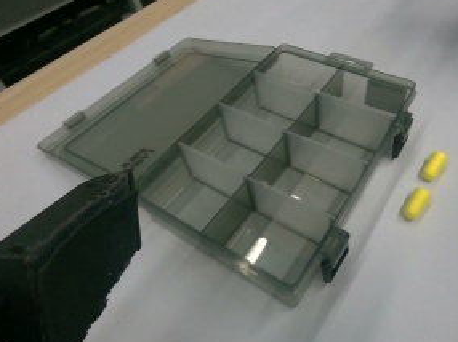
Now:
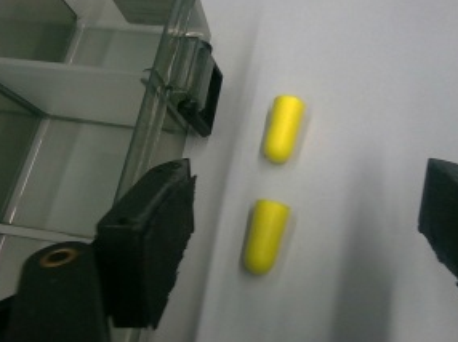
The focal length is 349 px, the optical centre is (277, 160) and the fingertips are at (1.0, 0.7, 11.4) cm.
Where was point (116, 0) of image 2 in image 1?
[367, 93]
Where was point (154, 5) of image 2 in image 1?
[383, 99]
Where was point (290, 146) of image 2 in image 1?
[436, 173]
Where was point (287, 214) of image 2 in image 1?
[429, 197]
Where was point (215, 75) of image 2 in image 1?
[407, 134]
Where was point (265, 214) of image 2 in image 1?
[419, 193]
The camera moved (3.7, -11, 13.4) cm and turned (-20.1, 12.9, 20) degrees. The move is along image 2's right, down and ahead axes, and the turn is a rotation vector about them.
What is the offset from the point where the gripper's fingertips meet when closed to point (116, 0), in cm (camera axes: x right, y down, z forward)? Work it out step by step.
Match in image 1: (367, 93)
Lens distortion: small
With the camera's turn undone = (367, 93) rotated by (20.1, -12.9, -20) degrees = (240, -61)
Parallax in x = 240 - 116 = 124 px
Pixels from centre = 240 - 277 = -37 px
Depth = (focal length * move right - pixels from centre * move ahead) / parallax = (349 * 3.7 - (-37) * 13.4) / 124 = (1291.3 - (-495.8)) / 124 = 1787.1 / 124 = 14.4 cm
Right of the camera = (x - centre x) * depth / focal length = (116 - 277) * 14.4 / 349 = -6.6 cm
Down from the camera = (y - centre y) * depth / focal length = (0 - 160) * 14.4 / 349 = -6.6 cm
Offset = (right, down, depth) - fingertips = (-6.6, -6.6, 14.4) - (1.0, 0.7, 11.4) = (-7.6, -7.3, 3.0) cm
Between the fingers? no
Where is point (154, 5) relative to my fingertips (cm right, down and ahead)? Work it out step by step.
Match in image 1: (383, 99)
Lens distortion: small
With the camera's turn undone = (383, 99) rotated by (20.1, -12.9, -20) degrees = (259, -59)
Parallax in x = 259 - 154 = 105 px
Pixels from centre = 259 - 277 = -18 px
Depth = (focal length * move right - pixels from centre * move ahead) / parallax = (349 * 3.7 - (-18) * 13.4) / 105 = (1291.3 - (-241.2)) / 105 = 1532.5 / 105 = 14.6 cm
Right of the camera = (x - centre x) * depth / focal length = (154 - 277) * 14.6 / 349 = -5.1 cm
Down from the camera = (y - centre y) * depth / focal length = (5 - 160) * 14.6 / 349 = -6.5 cm
Offset = (right, down, depth) - fingertips = (-5.1, -6.5, 14.6) - (1.0, 0.7, 11.4) = (-6.1, -7.2, 3.2) cm
Between the fingers? no
